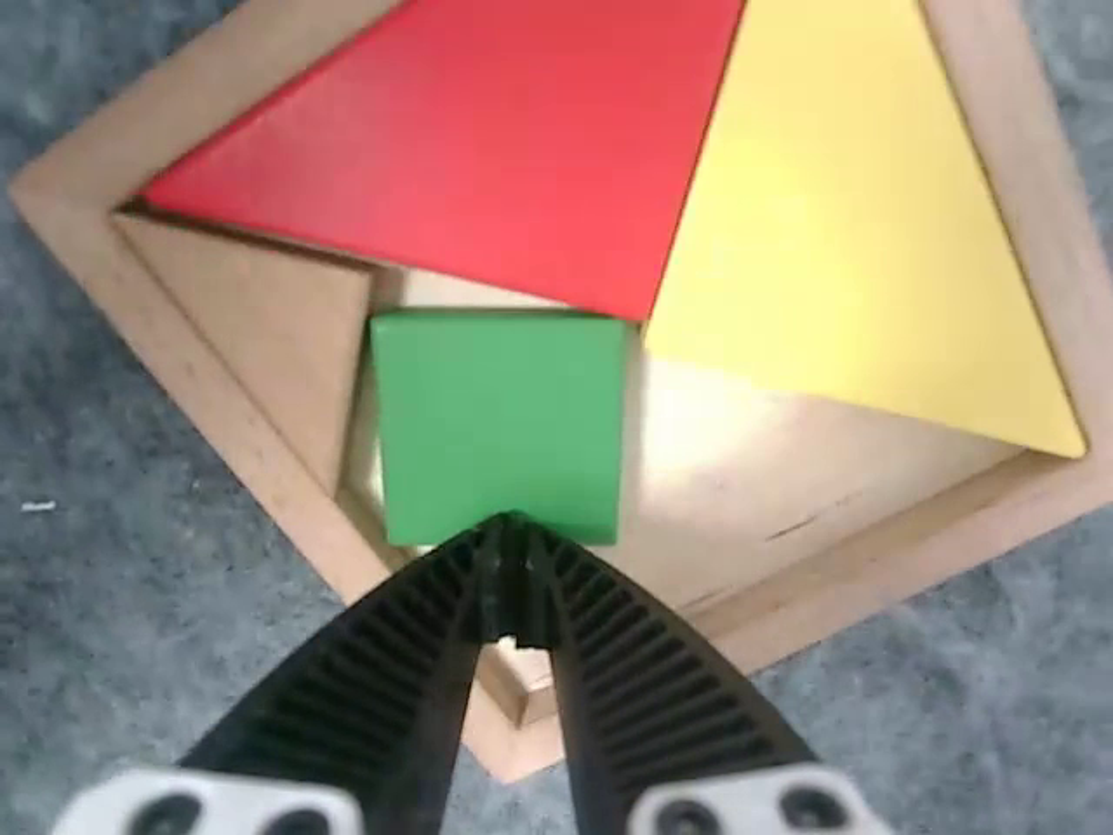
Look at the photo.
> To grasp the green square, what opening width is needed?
~3.5cm.
